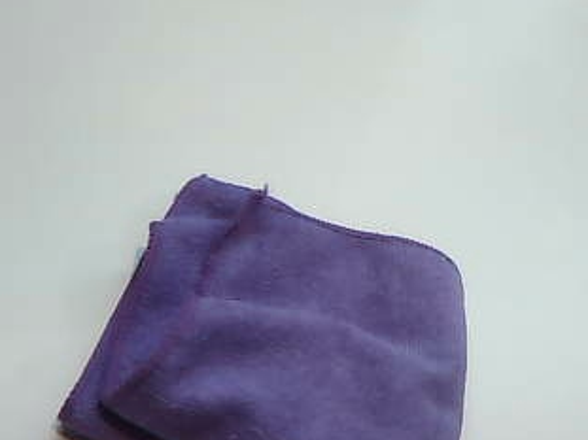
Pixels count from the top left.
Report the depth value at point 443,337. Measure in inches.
15.3 inches
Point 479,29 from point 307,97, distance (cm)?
19.0 centimeters
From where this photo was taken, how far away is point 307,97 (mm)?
517 millimeters
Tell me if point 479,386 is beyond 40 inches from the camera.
No
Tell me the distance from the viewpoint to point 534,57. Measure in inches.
24.9 inches
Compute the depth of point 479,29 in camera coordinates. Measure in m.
0.634 meters
